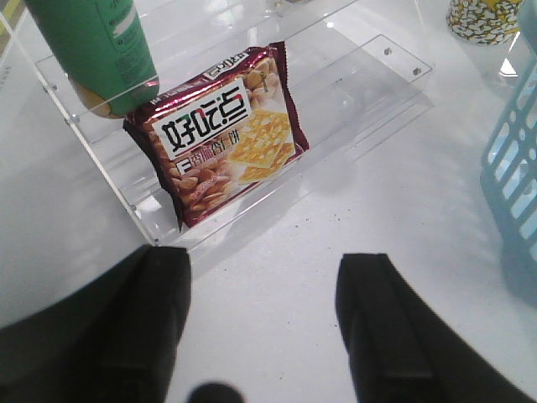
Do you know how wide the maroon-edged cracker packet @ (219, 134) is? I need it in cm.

13.5 cm.

